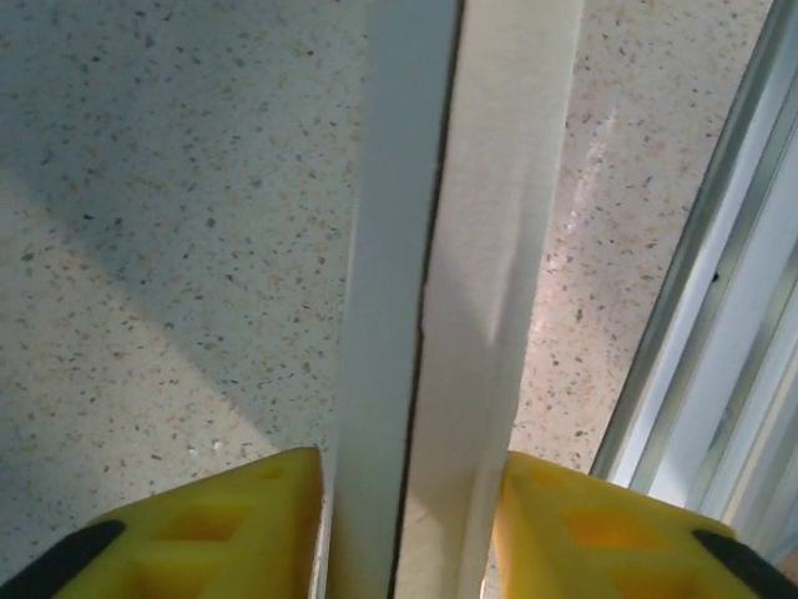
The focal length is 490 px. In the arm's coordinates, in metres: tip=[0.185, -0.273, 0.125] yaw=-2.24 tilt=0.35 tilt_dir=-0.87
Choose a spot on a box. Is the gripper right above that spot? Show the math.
Box: at (448, 286)
Going straight down, the gripper lands at: (405, 477)
Error right in the picture ≈ 0.005 m
Error up in the picture ≈ 0.039 m
Picture right, in the arm's axes = (cos(yaw), sin(yaw)) = (cos(-2.24), sin(-2.24)) = (-0.620, -0.784)
Picture up, in the arm's axes = (-sin(yaw), cos(yaw)) = (0.784, -0.620)
Move = error right × picture right + error up × picture up = 0.005 × (-0.620, -0.784) + 0.039 × (0.784, -0.620) = (0.027, -0.028) m
Goal = tip + move = (0.185, -0.273) + (0.027, -0.028) = (0.212, -0.301) m
Distance to move = √(0.027² + (-0.028)²) = 0.039 m
Lined up (within 0.02 m)? 0.039 ≥ 0.02, so no
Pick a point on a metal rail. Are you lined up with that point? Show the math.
Metal rail: at (723, 325)
Going straight down, the gripper lands at: (405, 477)
Error right in the picture ≈ 0.150 m
Error up in the picture ≈ 0.007 m
Picture right, in the arm's axes = (cos(yaw), sin(yaw)) = (cos(-2.24), sin(-2.24)) = (-0.620, -0.784)
Picture up, in the arm's axes = (-sin(yaw), cos(yaw)) = (0.784, -0.620)
Move = error right × picture right + error up × picture up = 0.150 × (-0.620, -0.784) + 0.007 × (0.784, -0.620) = (-0.088, -0.122) m
Goal = tip + move = (0.185, -0.273) + (-0.088, -0.122) = (0.097, -0.395) m
Distance to move = √((-0.088)² + (-0.122)²) = 0.150 m
Lined up (within 0.02 m)? 0.150 ≥ 0.02, so no
